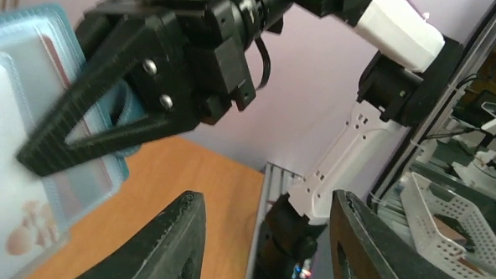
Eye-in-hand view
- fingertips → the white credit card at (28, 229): 114 mm
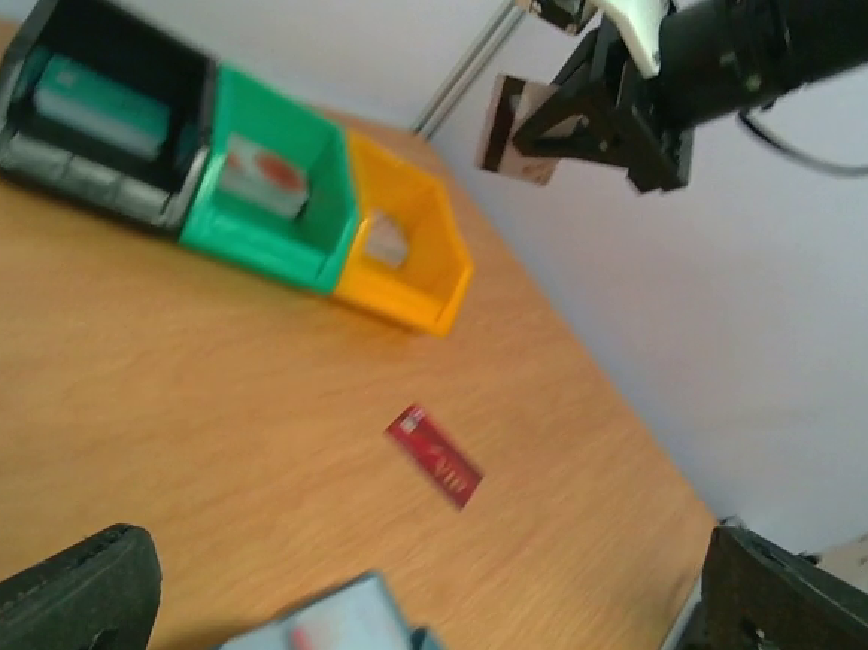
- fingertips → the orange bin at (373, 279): 403 mm
